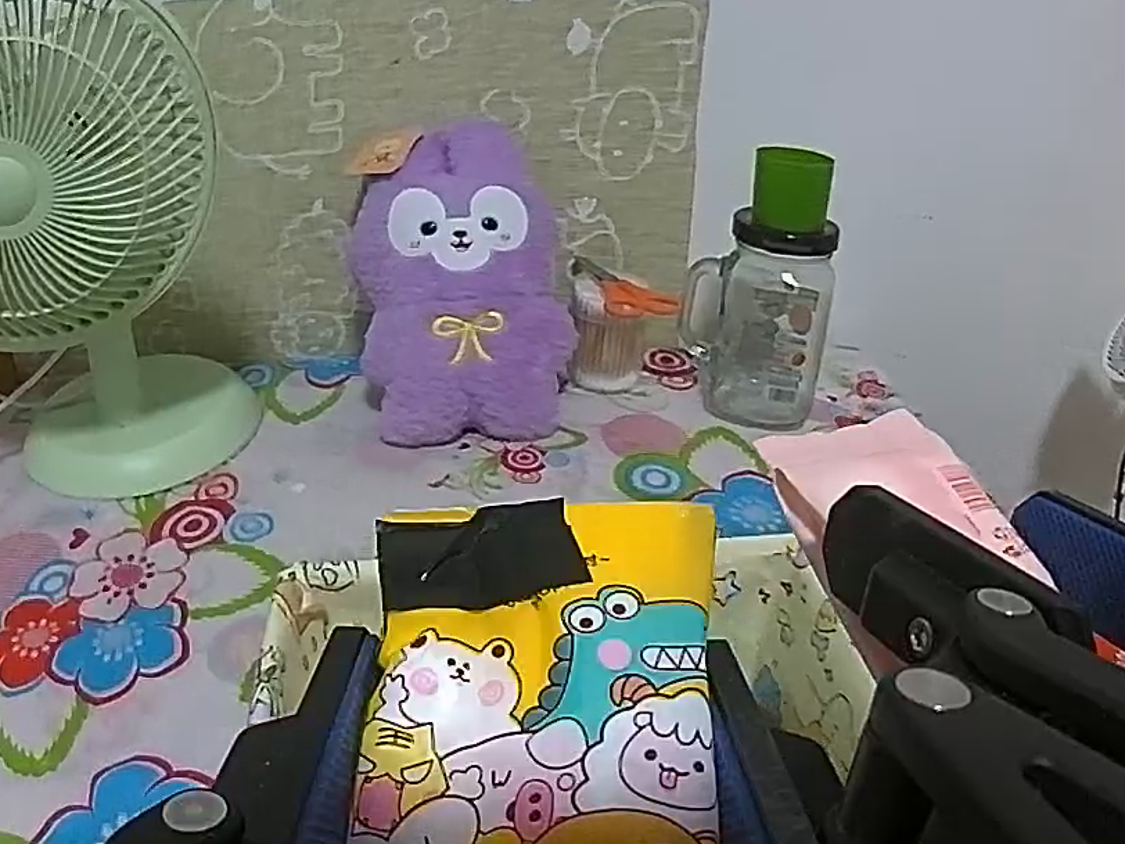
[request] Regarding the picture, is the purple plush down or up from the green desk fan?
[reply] down
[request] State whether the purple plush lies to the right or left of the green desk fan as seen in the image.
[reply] right
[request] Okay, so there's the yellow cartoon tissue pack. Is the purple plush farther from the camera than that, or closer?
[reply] farther
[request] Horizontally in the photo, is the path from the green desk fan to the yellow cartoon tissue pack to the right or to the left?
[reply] right
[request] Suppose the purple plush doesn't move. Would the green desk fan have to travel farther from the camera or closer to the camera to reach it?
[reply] farther
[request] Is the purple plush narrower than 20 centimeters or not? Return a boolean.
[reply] true
